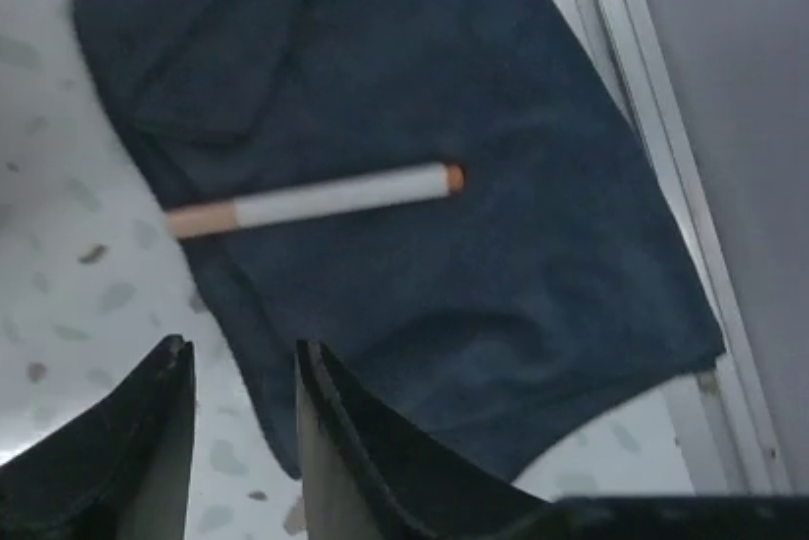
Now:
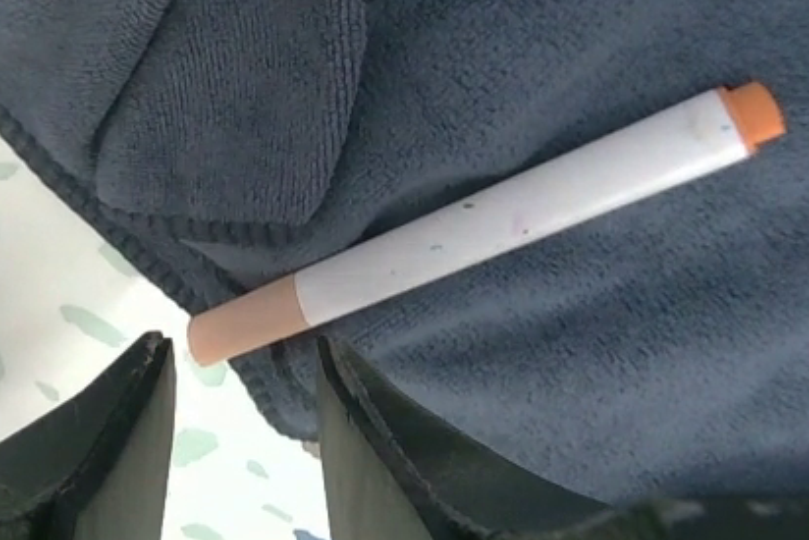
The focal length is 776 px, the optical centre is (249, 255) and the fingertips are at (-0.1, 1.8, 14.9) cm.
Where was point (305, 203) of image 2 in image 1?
[241, 129]
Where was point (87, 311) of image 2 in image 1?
[84, 185]
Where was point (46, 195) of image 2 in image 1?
[88, 106]
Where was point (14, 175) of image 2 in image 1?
[74, 88]
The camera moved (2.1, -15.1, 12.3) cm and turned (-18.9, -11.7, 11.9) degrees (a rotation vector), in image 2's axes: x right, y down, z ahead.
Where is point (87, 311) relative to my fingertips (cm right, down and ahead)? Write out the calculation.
Match in image 1: (84, 185)
Lens distortion: small
Without the rotation = (84, 185) rotated by (18.9, 11.7, -11.9) degrees = (199, -62)
Shift in y = -62 - 311 = -373 px
Pixels from centre = -62 - 255 = -317 px
Depth = (focal length * move down - pixels from centre * move ahead) / shift = (776 * (-15.1) - (-317) * 12.3) / (-373) = (-11717.6 - (-3899.1)) / (-373) = -7818.5 / (-373) = 21.0 cm
Right of the camera = (x - centre x) * depth / focal length = (87 - 249) * 21.0 / 776 = -4.4 cm
Down from the camera = (y - centre y) * depth / focal length = (311 - 255) * 21.0 / 776 = 1.5 cm
From the fingertips = (right, down, depth) - fingertips = (-4.4, 1.5, 21.0) - (-0.1, 1.8, 14.9) = (-4.3, -0.3, 6.1) cm
Would the fingertips close on that exact spot? no
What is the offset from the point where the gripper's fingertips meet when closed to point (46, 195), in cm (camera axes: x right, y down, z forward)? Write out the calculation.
Match in image 1: (88, 106)
Lens distortion: small
Without the rotation = (88, 106) rotated by (18.9, 11.7, -11.9) degrees = (181, -154)
Shift in y = -154 - 195 = -349 px
Pixels from centre = -154 - 255 = -409 px
Depth = (focal length * move down - pixels from centre * move ahead) / shift = (776 * (-15.1) - (-409) * 12.3) / (-349) = (-11717.6 - (-5030.7)) / (-349) = -6686.9 / (-349) = 19.2 cm
Right of the camera = (x - centre x) * depth / focal length = (46 - 249) * 19.2 / 776 = -5.0 cm
Down from the camera = (y - centre y) * depth / focal length = (195 - 255) * 19.2 / 776 = -1.5 cm
From the fingertips = (right, down, depth) - fingertips = (-5.0, -1.5, 19.2) - (-0.1, 1.8, 14.9) = (-4.9, -3.3, 4.3) cm
Would the fingertips close on that exact spot? no
